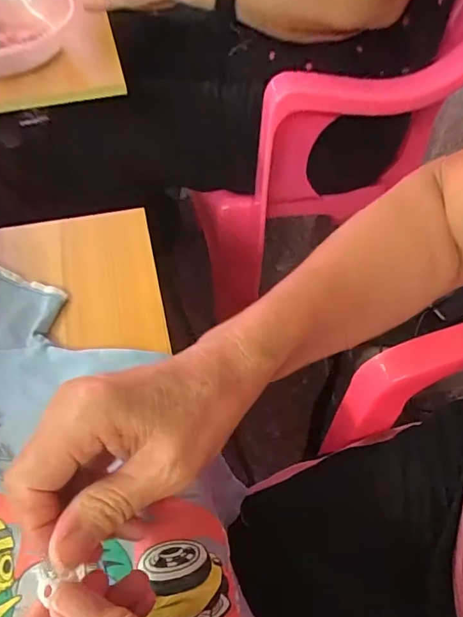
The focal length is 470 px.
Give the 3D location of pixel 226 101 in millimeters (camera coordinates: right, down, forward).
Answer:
(-8, -273, 784)

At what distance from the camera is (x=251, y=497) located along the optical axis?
16.11 inches

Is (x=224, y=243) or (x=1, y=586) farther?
(x=224, y=243)

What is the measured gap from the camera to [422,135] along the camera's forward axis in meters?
0.864

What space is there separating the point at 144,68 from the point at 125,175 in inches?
7.47

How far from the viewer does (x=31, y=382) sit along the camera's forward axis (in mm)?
320

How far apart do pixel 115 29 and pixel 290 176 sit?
290 millimetres

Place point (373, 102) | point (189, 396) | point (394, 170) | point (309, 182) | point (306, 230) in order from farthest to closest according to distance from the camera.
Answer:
point (306, 230)
point (394, 170)
point (309, 182)
point (373, 102)
point (189, 396)

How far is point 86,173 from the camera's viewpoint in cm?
88.9

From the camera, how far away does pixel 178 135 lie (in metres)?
0.823

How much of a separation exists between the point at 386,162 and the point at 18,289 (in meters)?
0.659

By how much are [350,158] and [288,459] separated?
55.8 cm

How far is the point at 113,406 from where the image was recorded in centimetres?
19.2

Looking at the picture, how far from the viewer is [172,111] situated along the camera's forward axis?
2.560ft

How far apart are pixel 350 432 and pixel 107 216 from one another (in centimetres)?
29.9

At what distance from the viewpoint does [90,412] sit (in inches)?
7.36

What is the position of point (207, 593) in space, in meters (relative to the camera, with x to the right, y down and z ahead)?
(-0.013, 0.151, 0.216)

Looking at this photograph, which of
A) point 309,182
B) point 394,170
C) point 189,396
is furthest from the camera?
point 394,170

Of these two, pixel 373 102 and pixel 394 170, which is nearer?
pixel 373 102

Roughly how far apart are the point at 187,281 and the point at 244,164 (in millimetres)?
467

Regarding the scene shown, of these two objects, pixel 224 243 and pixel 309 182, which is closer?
pixel 309 182

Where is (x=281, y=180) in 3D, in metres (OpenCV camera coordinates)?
(0.072, -0.168, 0.769)

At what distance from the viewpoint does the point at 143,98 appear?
2.489ft
